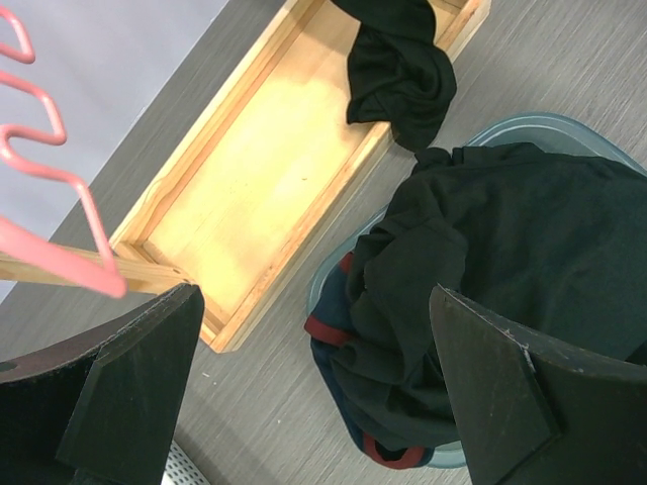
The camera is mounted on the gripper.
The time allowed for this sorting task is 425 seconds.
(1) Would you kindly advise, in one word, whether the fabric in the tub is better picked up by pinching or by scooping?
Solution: Pinching
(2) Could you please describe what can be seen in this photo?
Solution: A shallow wooden tray lies on a grey floor, with a piece of dark fabric draped over one end. Beside it is a rounded tub holding more dark fabric, some of it with red trim. Two dark gripper jaws reach in from the lower part of the view, and a wavy object is at the left edge.
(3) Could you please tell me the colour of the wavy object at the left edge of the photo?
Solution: It is pink.
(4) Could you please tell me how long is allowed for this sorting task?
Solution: The time allowed is 425 seconds.
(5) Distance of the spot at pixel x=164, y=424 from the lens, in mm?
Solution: 113 mm
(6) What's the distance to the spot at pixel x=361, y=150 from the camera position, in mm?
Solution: 484 mm
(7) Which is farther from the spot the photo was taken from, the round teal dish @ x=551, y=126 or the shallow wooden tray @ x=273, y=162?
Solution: the shallow wooden tray
